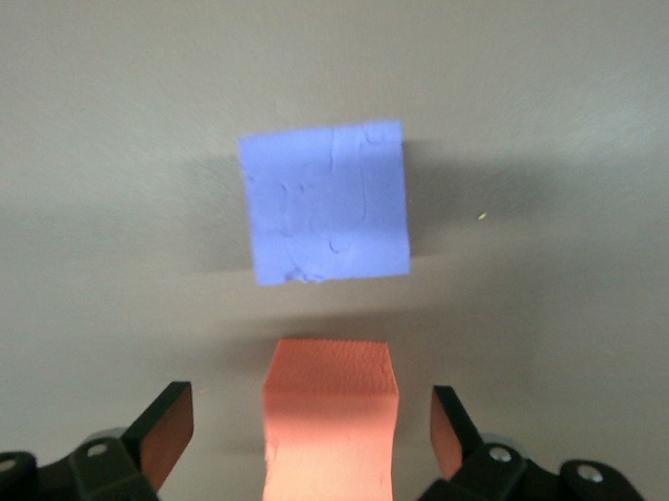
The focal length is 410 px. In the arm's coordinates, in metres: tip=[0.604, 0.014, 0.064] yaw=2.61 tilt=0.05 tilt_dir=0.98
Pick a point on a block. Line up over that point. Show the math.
Block: pixel (330, 397)
Spot straight below the gripper: (313, 399)
Gap right in the picture: about 0.008 m
Gap up in the picture: about 0.001 m
Picture right, in the arm's axes = (cos(yaw), sin(yaw)) = (cos(2.61), sin(2.61)) = (-0.862, 0.507)
Picture up, in the arm's axes = (-sin(yaw), cos(yaw)) = (-0.507, -0.862)
Move = gap right * picture right + gap up * picture up = 0.008 * (-0.862, 0.507) + 0.001 * (-0.507, -0.862) = (-0.007, 0.003) m
Target = tip + move = (0.604, 0.014) + (-0.007, 0.003) = (0.597, 0.017) m
Distance to move = sqrt((-0.007)^2 + 0.003^2) = 0.008 m
Already lined up (within 0.02 m)? 0.008 < 0.02, so yes
